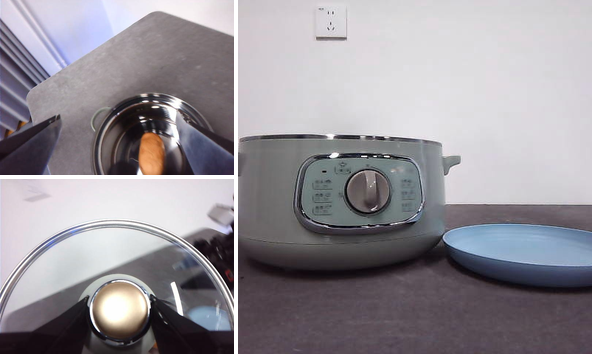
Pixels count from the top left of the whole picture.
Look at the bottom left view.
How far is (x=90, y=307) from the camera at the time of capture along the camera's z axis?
0.106m

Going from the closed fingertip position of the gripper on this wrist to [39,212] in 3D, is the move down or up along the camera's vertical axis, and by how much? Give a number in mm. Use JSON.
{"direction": "up", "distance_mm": 222}

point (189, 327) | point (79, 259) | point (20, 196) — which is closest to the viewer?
point (189, 327)

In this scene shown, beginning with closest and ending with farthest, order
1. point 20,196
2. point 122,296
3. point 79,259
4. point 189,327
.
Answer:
point 189,327
point 122,296
point 20,196
point 79,259

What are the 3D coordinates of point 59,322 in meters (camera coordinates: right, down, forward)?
(-0.032, 0.030, 0.088)

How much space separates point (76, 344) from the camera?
9.5 cm

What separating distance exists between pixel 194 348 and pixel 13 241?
0.674 meters

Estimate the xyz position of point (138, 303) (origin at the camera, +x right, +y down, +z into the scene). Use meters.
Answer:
(0.012, 0.023, 0.104)

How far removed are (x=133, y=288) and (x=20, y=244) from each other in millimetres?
618

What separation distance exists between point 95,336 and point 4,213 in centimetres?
64.9

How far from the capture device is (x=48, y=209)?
61.0cm

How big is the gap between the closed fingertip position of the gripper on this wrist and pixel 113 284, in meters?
0.028

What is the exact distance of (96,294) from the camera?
0.107 metres

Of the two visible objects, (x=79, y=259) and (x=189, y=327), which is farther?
(x=79, y=259)

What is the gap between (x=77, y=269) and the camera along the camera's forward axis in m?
0.728

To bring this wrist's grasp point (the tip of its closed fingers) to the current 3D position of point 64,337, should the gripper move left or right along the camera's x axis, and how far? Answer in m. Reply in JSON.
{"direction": "left", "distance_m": 0.026}

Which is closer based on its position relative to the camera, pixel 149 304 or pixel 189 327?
pixel 189 327

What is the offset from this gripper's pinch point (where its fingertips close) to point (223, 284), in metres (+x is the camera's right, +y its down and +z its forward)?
(0.108, -0.009, 0.042)

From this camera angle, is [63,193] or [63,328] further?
[63,193]

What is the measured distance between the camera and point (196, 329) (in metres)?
0.080

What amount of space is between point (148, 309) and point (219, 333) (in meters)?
0.052

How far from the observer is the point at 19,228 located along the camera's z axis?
585 mm

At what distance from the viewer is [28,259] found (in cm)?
16.3

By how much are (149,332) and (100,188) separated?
0.700 meters

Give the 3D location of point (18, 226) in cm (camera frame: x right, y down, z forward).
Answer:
(-35.5, -14.1, 58.4)

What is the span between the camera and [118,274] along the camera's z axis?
4.73 inches

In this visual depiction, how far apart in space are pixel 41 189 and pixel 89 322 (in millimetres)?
663
